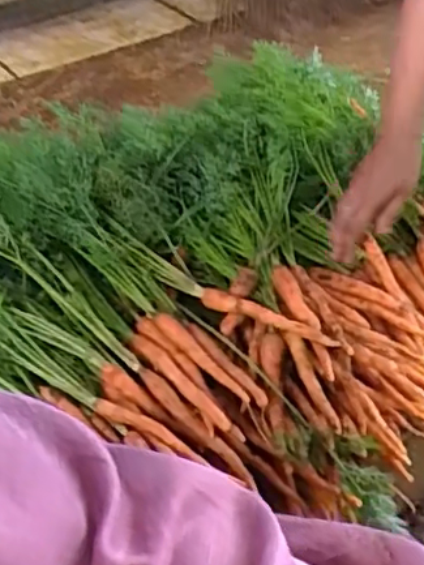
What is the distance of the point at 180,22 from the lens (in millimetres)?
1661

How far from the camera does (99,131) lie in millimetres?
1035

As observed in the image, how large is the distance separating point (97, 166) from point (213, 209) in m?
0.158

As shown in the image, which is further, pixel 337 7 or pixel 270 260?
pixel 337 7

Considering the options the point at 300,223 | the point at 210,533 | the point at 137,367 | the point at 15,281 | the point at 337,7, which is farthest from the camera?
the point at 337,7

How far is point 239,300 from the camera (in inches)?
30.79

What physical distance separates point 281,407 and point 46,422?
1.289 feet

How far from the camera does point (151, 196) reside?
918 millimetres

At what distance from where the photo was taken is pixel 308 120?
1072 mm

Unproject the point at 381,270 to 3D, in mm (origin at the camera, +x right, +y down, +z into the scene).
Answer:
(193, -13, 870)

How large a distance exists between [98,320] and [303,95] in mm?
497

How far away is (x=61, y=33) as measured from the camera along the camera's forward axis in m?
1.639

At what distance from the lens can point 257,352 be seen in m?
0.775

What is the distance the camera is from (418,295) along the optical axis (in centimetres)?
91.0

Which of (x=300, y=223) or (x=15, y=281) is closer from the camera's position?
(x=15, y=281)

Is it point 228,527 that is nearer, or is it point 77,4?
point 228,527

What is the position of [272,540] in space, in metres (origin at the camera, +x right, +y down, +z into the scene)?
(0.027, 0.116, 0.338)

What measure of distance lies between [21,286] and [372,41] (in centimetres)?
103.5

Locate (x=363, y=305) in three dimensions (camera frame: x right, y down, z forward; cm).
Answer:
(16.7, 2.6, 84.2)

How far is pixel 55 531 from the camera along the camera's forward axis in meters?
0.293

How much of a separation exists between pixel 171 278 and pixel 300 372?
187 mm

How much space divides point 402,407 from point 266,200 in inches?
12.71

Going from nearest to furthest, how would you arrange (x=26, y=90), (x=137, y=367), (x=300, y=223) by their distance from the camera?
(x=137, y=367) < (x=300, y=223) < (x=26, y=90)
